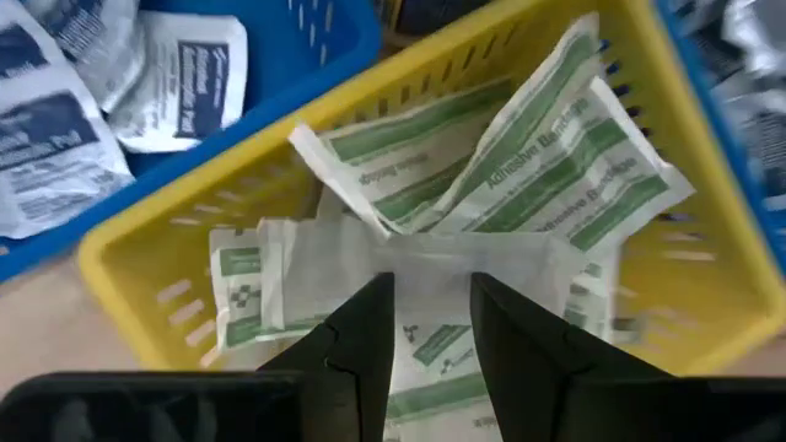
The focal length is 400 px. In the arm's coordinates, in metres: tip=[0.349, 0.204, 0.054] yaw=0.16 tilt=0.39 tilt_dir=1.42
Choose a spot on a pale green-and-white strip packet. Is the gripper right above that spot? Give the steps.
Pale green-and-white strip packet: at (429, 265)
Spot straight below the gripper: (432, 293)
Offset right in the image ≈ -0.002 m
Offset up in the image ≈ 0.008 m
Image right, in the arm's axes = (cos(yaw), sin(yaw)) = (cos(0.16), sin(0.16)) = (0.987, 0.159)
Image up, in the arm's axes = (-sin(yaw), cos(yaw)) = (-0.159, 0.987)
Move = offset right * image right + offset up * image up = -0.002 * (0.987, 0.159) + 0.008 * (-0.159, 0.987) = (-0.003, 0.008) m
New position = tip + move = (0.349, 0.204) + (-0.003, 0.008) = (0.346, 0.212) m
Distance to move = sqrt((-0.003)^2 + 0.008^2) = 0.009 m
Lined up (within 0.02 m)? 0.009 < 0.02, so yes
